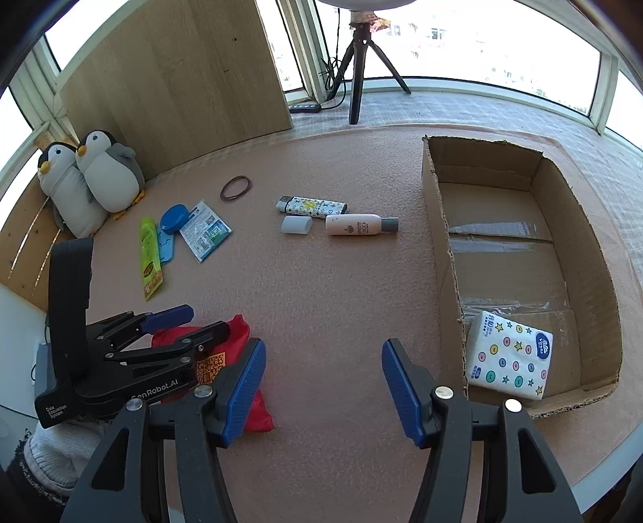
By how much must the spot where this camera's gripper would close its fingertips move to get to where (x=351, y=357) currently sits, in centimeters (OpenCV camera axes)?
(2.3, 2.8, 6.8)

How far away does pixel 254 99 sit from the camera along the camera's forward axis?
0.348 meters

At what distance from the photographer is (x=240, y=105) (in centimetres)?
35.4

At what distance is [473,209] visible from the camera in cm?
23.1

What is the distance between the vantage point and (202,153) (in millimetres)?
430

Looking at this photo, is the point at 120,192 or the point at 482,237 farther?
the point at 120,192

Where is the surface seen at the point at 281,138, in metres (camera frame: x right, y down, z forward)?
(-0.074, -0.252, 0.389)

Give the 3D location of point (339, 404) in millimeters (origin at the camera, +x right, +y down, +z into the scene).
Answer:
(14, 100, 181)

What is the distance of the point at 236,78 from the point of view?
0.309 m

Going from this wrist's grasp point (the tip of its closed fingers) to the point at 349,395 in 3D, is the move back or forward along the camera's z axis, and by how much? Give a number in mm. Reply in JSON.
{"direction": "forward", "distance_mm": 54}

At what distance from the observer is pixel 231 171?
1.206ft

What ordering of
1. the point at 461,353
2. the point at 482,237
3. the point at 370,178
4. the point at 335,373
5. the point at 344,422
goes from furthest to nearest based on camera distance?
the point at 370,178 > the point at 482,237 > the point at 335,373 > the point at 344,422 > the point at 461,353

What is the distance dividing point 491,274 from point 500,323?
0.069 metres

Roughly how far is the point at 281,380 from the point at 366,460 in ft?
0.325

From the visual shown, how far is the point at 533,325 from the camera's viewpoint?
0.534 ft

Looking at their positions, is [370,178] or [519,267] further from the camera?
[370,178]

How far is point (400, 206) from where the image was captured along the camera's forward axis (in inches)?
10.17

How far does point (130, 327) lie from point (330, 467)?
0.208 meters

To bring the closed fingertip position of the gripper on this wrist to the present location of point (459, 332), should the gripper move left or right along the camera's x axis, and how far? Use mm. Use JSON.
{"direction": "right", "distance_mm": 78}

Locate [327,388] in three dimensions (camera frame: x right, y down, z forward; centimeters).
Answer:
(0.4, 8.9, 18.9)

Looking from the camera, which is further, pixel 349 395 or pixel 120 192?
pixel 120 192

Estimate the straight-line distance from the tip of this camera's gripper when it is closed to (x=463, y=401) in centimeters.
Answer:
7.8

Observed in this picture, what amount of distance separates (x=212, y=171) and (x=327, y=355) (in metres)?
0.375

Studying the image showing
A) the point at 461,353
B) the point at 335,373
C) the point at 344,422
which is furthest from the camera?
the point at 335,373

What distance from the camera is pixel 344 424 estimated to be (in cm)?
17.2

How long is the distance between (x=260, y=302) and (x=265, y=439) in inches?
5.15

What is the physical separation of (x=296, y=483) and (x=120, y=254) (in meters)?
0.461
